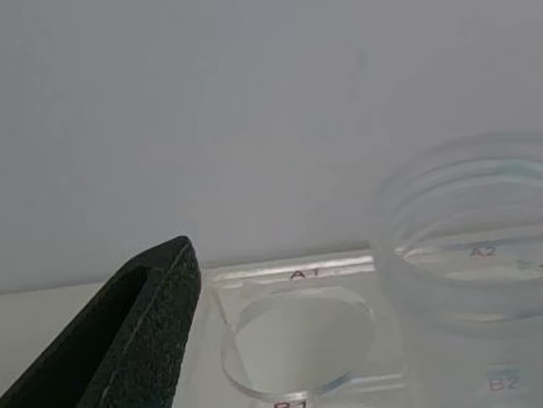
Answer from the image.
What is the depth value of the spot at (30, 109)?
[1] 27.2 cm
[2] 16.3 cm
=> 1
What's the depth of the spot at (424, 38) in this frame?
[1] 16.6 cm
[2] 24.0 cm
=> 2
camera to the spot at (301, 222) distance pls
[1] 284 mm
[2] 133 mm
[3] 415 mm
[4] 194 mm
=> 1
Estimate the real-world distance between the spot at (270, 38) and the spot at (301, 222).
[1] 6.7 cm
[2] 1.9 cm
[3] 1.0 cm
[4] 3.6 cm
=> 1
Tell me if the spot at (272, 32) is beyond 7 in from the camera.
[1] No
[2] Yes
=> 2
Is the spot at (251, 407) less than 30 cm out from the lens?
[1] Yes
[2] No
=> 1
